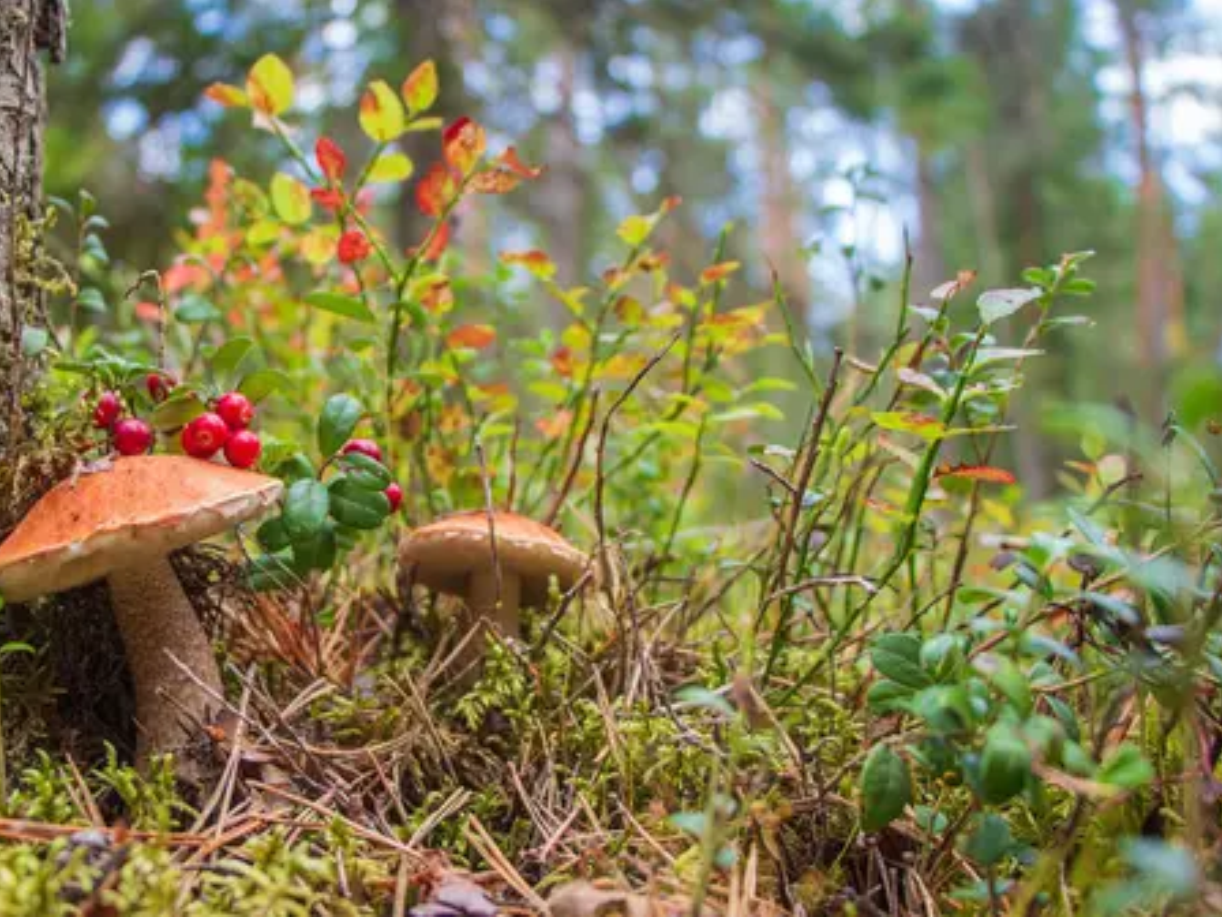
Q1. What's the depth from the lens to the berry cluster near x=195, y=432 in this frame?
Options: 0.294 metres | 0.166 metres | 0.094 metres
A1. 0.294 metres

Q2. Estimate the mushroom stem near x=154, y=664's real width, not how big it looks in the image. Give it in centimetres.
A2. 2.1 centimetres

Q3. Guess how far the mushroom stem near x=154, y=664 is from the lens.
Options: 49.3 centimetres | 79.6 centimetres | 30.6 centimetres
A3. 30.6 centimetres

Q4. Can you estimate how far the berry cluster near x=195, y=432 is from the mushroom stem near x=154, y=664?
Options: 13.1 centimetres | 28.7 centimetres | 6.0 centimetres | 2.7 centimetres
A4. 6.0 centimetres

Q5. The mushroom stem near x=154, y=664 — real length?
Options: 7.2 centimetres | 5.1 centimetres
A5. 5.1 centimetres

